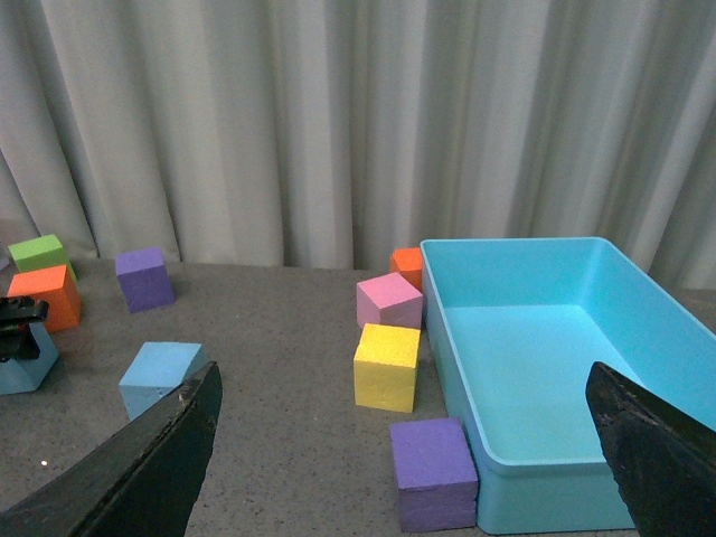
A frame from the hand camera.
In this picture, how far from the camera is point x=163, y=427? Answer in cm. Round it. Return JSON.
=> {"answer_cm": 8}
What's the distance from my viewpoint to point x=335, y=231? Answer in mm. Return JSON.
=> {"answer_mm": 663}
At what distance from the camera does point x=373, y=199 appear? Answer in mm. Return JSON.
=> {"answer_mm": 686}
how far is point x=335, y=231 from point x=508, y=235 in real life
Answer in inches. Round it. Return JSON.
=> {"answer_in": 10}
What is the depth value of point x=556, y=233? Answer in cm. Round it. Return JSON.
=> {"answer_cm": 69}
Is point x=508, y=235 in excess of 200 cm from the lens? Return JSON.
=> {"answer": false}
